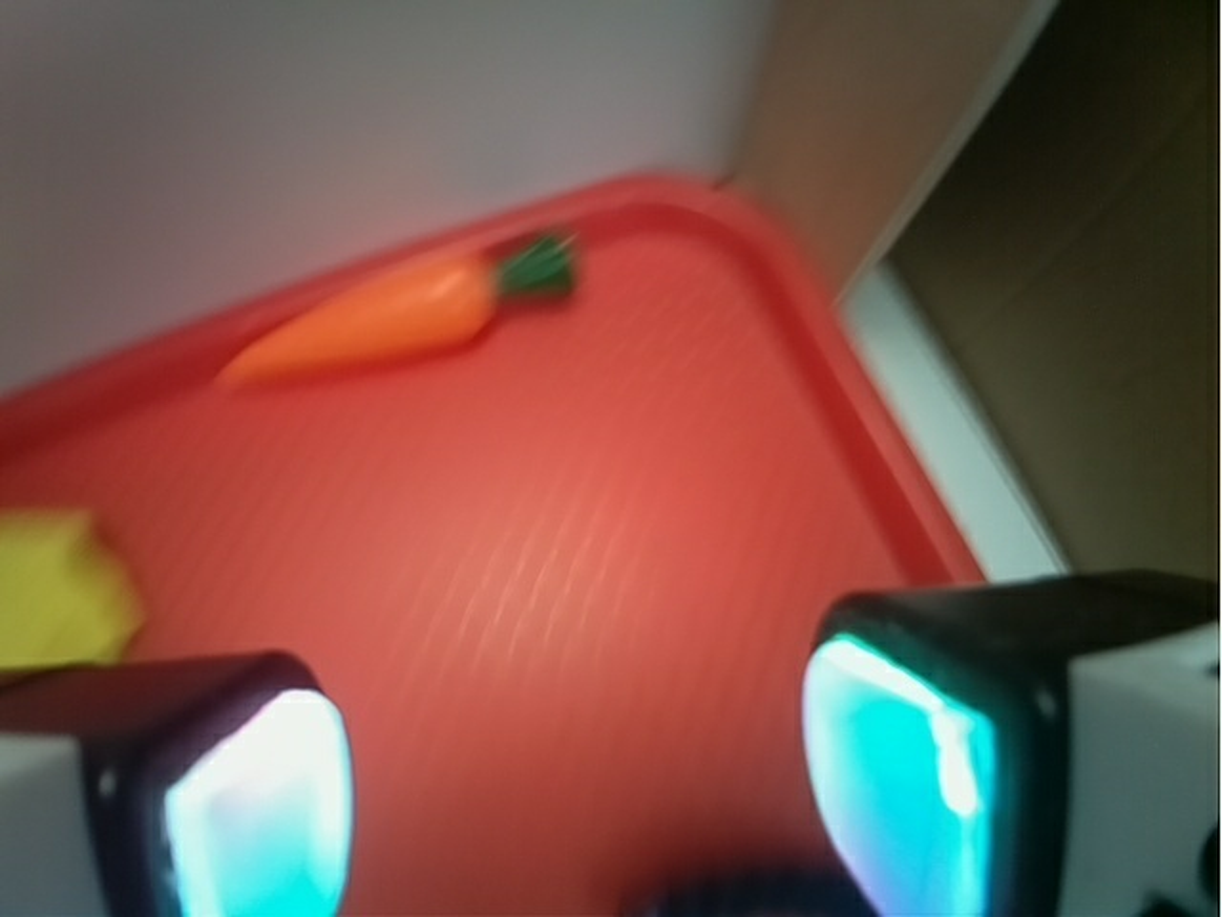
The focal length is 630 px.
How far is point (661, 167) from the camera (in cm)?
22.0
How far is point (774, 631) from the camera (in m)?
0.18
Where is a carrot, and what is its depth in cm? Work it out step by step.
Pixel: (413, 310)
Endpoints: (255, 342), (571, 277)
Span in pixels = √((571 − 255)² + (342 − 277)²) = 323 px
Physical span ≈ 10.3 cm
Depth = focal length × physical span ÷ span in pixels = 630 × 10.3 ÷ 323 = 20.1 cm
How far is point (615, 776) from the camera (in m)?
0.17
